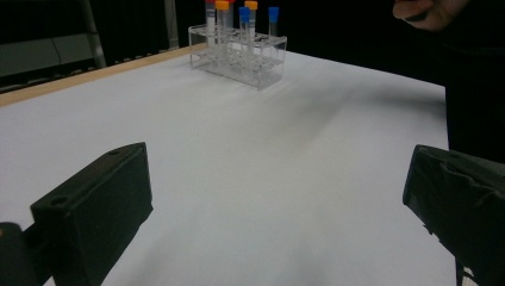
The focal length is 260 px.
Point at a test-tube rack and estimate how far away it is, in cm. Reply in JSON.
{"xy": [237, 57], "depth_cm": 44.1}
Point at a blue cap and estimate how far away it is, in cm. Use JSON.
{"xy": [244, 16], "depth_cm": 39.2}
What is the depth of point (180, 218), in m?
0.204
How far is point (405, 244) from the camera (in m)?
0.198
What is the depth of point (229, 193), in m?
0.230
